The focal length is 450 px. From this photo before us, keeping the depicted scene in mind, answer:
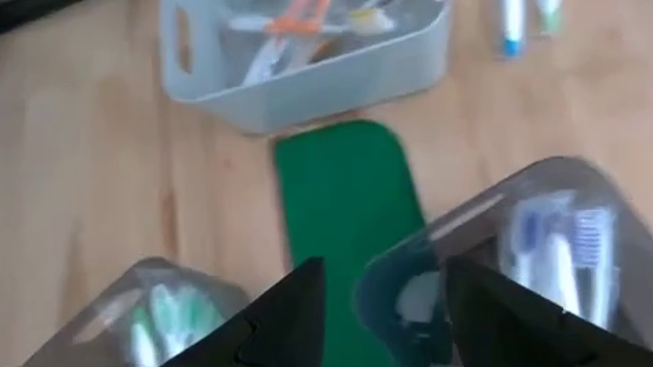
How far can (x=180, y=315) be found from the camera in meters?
0.289

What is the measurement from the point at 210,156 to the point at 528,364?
34.6 centimetres

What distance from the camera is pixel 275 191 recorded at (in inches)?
13.91

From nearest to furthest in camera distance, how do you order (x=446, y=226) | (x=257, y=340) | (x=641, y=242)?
(x=257, y=340), (x=641, y=242), (x=446, y=226)

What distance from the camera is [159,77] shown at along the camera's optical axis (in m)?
0.428

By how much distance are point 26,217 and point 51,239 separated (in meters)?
0.042

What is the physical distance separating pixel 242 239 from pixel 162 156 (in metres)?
0.114

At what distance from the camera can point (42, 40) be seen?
1.638 ft

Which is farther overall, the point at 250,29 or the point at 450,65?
the point at 250,29

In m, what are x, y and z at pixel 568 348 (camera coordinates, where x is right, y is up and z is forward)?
(0.034, -0.023, 0.060)

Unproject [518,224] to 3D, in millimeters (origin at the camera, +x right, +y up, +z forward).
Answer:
(98, -21, 223)

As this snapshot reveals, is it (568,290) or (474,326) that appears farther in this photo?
(568,290)

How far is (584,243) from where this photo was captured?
0.203m

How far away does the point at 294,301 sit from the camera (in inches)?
3.08

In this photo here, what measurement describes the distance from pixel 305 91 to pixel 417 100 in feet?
0.286

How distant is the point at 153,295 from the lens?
28.3 cm

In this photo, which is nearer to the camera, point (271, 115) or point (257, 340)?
point (257, 340)

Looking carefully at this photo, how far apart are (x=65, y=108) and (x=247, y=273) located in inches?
10.69

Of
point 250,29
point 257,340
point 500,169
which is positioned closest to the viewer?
point 257,340

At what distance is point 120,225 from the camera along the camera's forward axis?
39.5 cm

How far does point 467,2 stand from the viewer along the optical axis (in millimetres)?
342

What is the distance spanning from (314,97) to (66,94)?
293mm

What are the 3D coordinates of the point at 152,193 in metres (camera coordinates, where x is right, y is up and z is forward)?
(-0.149, -0.009, 0.393)
